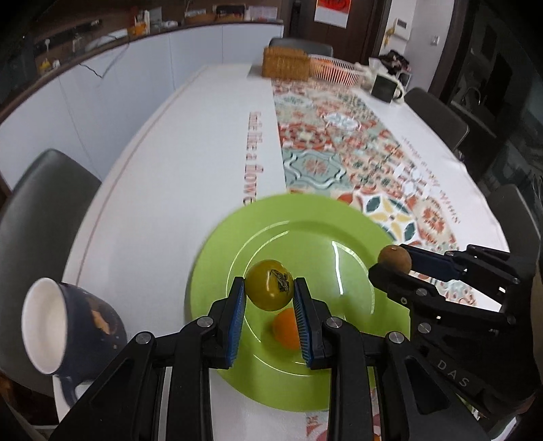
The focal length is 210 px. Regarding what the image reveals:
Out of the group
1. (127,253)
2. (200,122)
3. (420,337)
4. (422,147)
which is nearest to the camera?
(420,337)

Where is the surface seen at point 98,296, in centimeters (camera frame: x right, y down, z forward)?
(-19.2, 7.4, 16.7)

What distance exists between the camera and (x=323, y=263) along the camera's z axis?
0.21 meters

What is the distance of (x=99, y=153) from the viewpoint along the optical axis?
679mm

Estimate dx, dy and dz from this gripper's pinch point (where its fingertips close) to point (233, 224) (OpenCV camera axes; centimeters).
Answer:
(-3.5, -4.1, 7.7)

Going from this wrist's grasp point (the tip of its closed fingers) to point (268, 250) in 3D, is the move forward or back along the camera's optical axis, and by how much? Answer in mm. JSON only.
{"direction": "forward", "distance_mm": 80}

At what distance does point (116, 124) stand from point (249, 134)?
0.93m

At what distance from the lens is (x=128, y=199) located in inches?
9.60

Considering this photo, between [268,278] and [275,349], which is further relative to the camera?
[275,349]

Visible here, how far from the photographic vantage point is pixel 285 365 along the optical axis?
14.8 centimetres

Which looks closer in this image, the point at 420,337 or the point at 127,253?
the point at 420,337

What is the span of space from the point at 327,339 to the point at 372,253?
17.1 cm

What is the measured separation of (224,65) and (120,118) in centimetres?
60.7

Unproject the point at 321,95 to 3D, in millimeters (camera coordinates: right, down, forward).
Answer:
(152, -394, 502)

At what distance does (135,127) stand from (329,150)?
117.2 cm

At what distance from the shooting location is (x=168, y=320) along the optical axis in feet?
0.55

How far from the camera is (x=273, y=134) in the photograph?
0.34m

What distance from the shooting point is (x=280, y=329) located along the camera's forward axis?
0.15m

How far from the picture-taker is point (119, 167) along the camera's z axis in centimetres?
28.1

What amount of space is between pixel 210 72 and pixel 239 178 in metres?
0.66

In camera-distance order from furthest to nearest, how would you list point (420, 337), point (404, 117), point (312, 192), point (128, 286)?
point (404, 117) > point (312, 192) > point (128, 286) > point (420, 337)

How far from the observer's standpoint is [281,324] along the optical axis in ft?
0.48

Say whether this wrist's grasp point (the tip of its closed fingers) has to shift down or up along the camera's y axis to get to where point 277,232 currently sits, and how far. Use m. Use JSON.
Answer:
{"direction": "up", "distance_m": 0.033}

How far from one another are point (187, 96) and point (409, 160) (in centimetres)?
57.5

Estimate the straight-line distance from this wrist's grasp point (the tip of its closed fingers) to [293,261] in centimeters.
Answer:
7.9

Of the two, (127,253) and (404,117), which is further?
(404,117)

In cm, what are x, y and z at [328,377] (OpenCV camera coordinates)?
(5.0, 12.4, 13.9)
